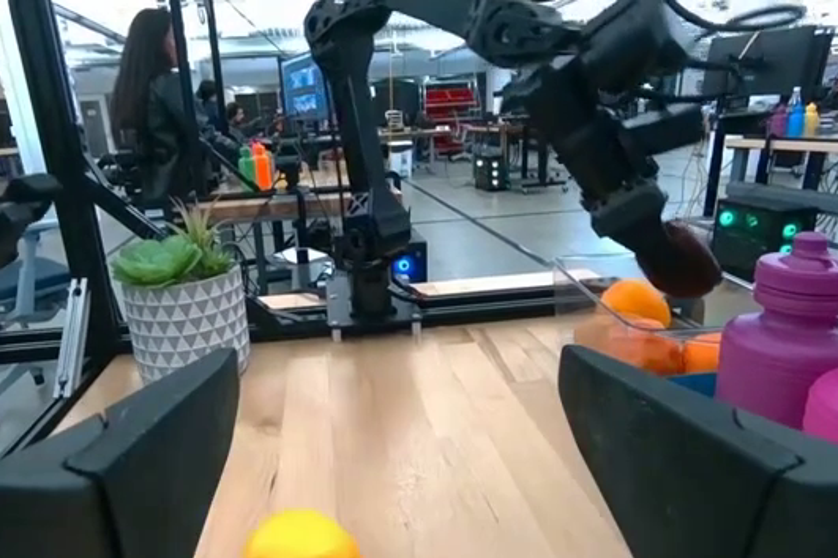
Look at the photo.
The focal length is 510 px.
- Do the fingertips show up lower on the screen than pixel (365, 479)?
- no
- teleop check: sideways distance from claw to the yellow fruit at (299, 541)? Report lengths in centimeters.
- 4.5 cm left
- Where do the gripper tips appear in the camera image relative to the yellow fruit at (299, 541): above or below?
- above
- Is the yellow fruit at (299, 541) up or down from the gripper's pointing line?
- down
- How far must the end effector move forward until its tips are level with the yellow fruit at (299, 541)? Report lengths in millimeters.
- 129 mm
